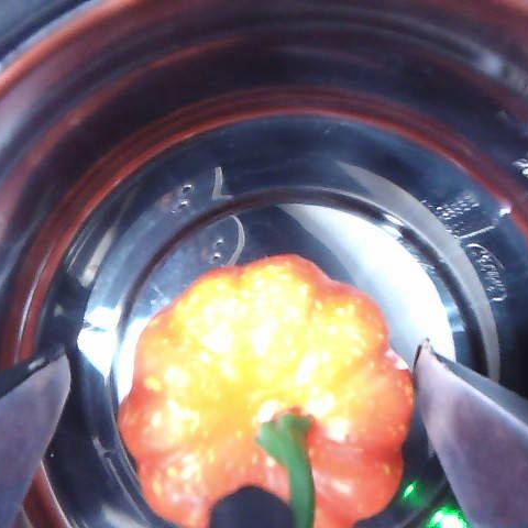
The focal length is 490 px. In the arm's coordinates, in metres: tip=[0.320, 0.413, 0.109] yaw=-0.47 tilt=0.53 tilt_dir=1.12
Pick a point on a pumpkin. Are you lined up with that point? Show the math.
Pumpkin: at (267, 385)
Spot straight below the gripper: (242, 358)
Offset right in the image ≈ 0.006 m
Offset up in the image ≈ -0.006 m
Image right, in the arm's axes = (cos(yaw), sin(yaw)) = (cos(-0.47), sin(-0.47)) = (0.892, -0.453)
Image up, in the arm's axes = (-sin(yaw), cos(yaw)) = (0.453, 0.892)
Move = offset right · image right + offset up · image up = 0.006 · (0.892, -0.453) + (-0.006) · (0.453, 0.892) = (0.003, -0.008) m
Goal = tip + move = (0.320, 0.413) + (0.003, -0.008) = (0.323, 0.405) m
Length of the move = √(0.003² + (-0.008)²) = 0.009 m
Lined up (within 0.02 m)? 0.009 < 0.02, so yes
